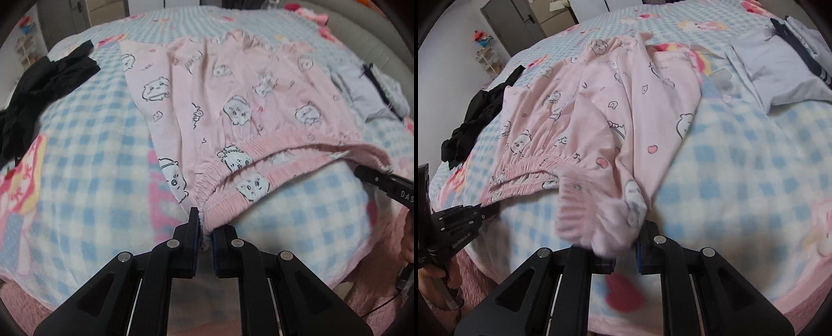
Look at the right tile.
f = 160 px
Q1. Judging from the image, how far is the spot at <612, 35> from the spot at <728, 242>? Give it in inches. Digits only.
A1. 22.2

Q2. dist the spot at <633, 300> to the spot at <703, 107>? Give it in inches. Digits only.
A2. 6.8

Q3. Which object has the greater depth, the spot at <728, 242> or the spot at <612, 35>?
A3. spot at <612, 35>

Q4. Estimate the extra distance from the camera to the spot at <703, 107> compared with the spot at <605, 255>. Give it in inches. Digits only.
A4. 2.4

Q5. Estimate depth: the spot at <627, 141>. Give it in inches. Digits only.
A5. 5.5

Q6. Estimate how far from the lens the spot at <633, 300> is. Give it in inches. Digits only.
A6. 3.3

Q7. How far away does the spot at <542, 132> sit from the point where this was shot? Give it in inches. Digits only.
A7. 6.8

